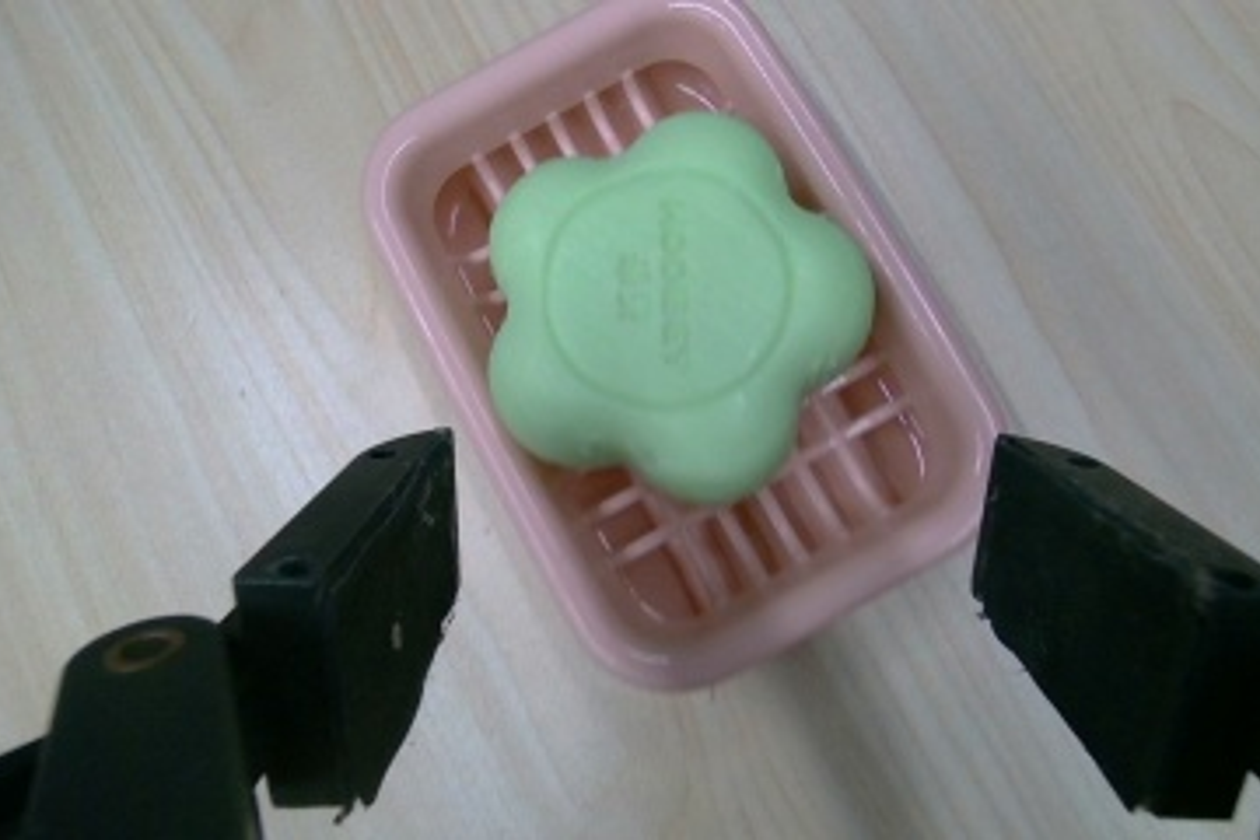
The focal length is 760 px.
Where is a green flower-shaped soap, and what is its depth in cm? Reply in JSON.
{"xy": [680, 306], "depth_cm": 11.9}
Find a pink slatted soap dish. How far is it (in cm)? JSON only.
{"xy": [428, 166], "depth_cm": 15.0}
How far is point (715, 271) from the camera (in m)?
0.119
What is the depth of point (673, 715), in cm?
16.1
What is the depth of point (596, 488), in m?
0.150
